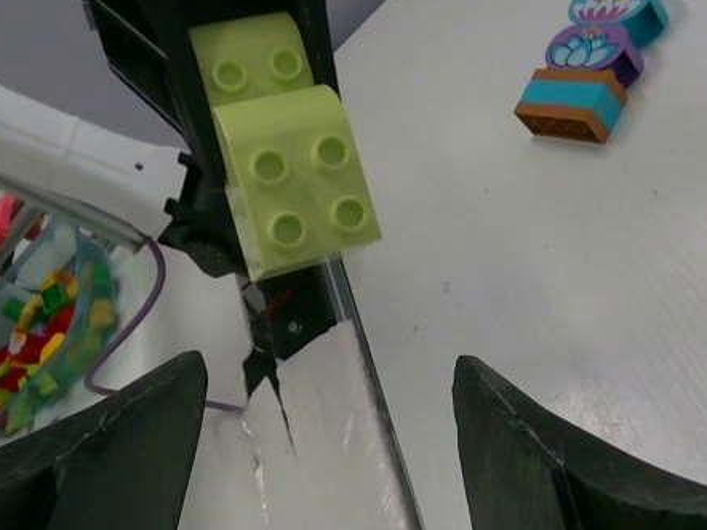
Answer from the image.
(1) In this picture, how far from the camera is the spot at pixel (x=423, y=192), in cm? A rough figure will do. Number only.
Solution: 55
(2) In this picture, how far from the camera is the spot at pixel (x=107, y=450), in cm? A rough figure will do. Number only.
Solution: 9
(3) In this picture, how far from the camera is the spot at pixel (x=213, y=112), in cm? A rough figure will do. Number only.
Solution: 17
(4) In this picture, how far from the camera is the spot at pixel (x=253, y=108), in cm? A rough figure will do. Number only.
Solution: 16
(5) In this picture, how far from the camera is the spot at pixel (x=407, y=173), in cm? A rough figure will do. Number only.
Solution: 57
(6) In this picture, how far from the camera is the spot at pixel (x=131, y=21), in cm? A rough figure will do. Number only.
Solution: 18
